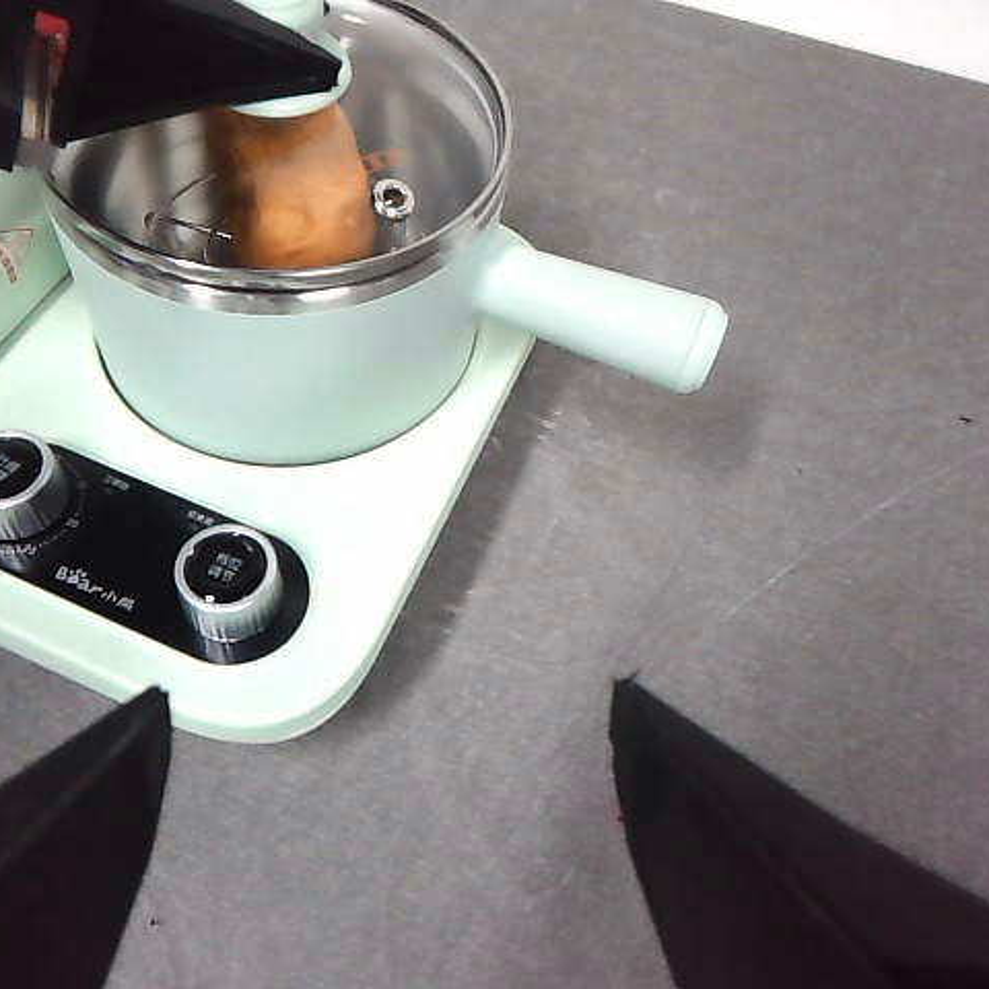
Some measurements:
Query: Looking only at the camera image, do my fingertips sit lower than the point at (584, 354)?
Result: Yes.
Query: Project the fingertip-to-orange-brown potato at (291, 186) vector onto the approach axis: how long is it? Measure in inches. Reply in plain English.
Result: Ignoring sideways offset, the orange-brown potato at (291, 186) is ahead of the fingertips along the gripper's axis by 8.6 in.
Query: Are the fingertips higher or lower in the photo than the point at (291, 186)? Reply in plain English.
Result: The fingertips are lower in the photo.
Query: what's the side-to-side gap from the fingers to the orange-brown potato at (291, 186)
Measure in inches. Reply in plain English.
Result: The arm's lateral step to align the jaws with the orange-brown potato at (291, 186) is 1.3 in left.
